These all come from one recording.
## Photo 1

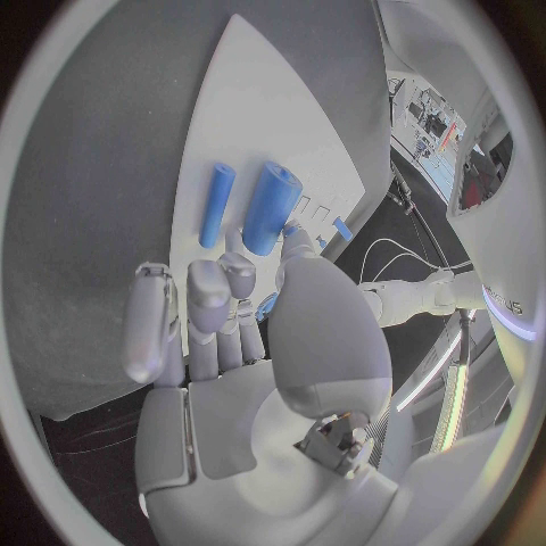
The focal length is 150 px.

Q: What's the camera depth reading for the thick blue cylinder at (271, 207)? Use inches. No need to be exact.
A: 4 in
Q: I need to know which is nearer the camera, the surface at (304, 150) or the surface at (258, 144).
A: the surface at (258, 144)
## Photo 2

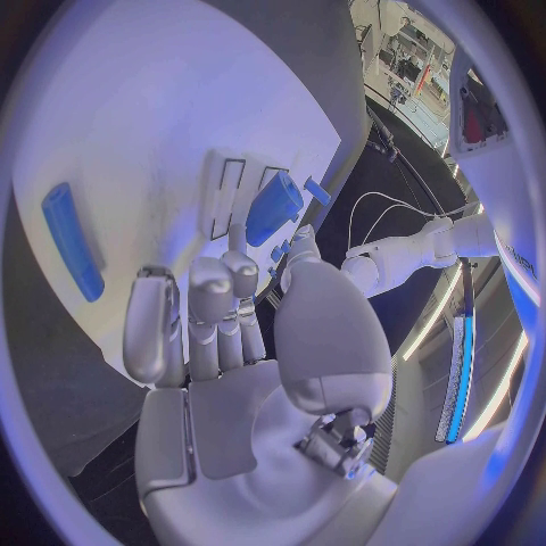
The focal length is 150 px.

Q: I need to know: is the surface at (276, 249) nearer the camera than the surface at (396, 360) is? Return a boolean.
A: true
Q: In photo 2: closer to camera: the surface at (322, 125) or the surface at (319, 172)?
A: the surface at (322, 125)
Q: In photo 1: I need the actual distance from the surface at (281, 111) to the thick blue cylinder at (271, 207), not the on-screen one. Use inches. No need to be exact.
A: 2 in
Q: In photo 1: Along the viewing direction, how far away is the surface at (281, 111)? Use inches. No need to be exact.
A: 3 in
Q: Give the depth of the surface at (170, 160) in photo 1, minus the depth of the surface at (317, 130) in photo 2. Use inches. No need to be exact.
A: -4 in
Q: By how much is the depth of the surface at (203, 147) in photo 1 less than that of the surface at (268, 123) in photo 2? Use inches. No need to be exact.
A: 1 in
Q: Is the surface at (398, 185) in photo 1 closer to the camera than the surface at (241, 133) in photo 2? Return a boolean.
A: false
